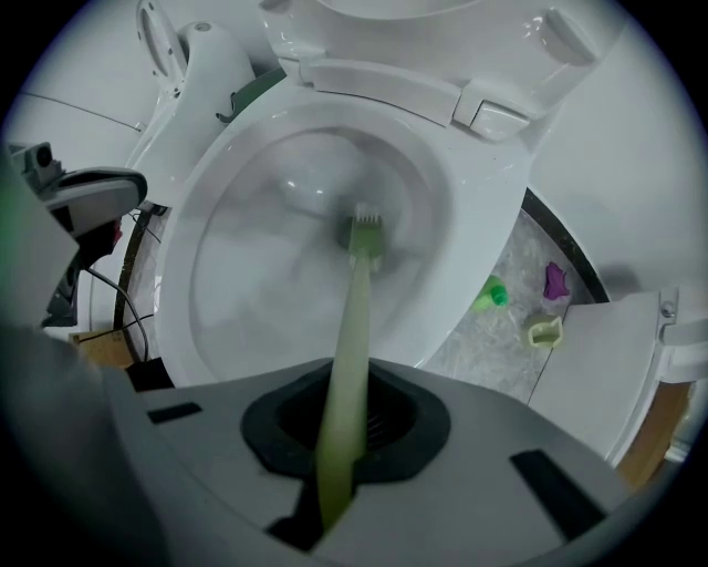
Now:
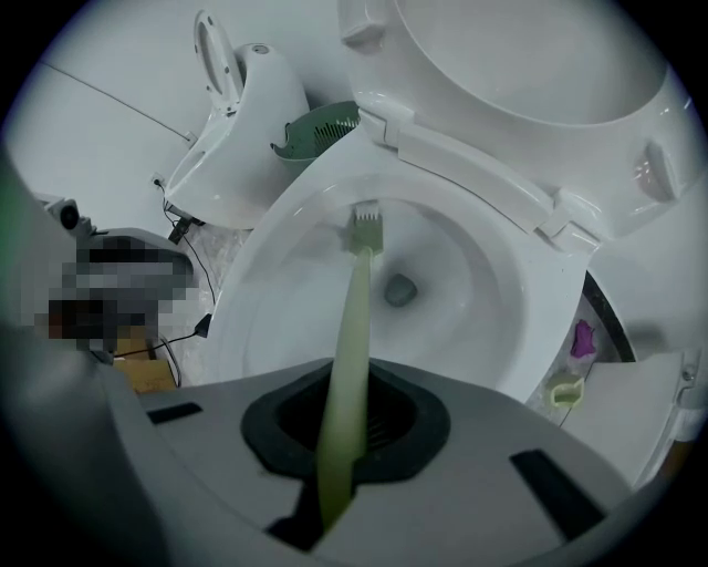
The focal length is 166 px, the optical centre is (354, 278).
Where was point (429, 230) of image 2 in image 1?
[365, 160]
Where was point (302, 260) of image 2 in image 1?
[240, 202]
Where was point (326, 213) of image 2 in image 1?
[256, 151]
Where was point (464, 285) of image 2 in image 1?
[406, 208]
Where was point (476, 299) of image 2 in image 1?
[418, 217]
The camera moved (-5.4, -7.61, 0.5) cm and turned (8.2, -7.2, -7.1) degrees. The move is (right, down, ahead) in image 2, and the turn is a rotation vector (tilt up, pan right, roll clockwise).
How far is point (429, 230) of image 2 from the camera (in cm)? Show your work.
Match in image 1: (365, 160)
Lens distortion: too large to triangulate
Depth by eye: about 26.6 cm
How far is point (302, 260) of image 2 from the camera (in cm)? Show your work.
Match in image 1: (240, 202)
Lens distortion: too large to triangulate
Depth by eye: about 24.6 cm
